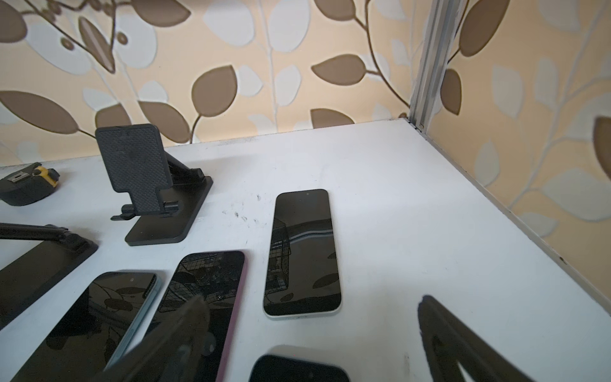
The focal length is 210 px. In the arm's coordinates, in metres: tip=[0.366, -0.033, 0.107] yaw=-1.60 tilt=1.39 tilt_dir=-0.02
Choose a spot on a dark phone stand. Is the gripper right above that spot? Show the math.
Dark phone stand: at (64, 242)
Going straight down, the gripper lands at: (318, 372)
Offset right in the image ≈ -0.280 m
Offset up in the image ≈ 0.114 m
Image right, in the arm's axes = (cos(yaw), sin(yaw)) = (cos(-1.60), sin(-1.60)) = (-0.029, -1.000)
Image up, in the arm's axes = (-sin(yaw), cos(yaw)) = (1.000, -0.029)
Move = offset right * image right + offset up * image up = -0.280 * (-0.029, -1.000) + 0.114 * (1.000, -0.029) = (0.122, 0.277) m
Goal = tip + move = (0.366, -0.033) + (0.122, 0.277) = (0.488, 0.244) m
Length of the move = sqrt(0.122^2 + 0.277^2) = 0.303 m
Lined up (within 0.02 m)? 0.303 >= 0.02, so no
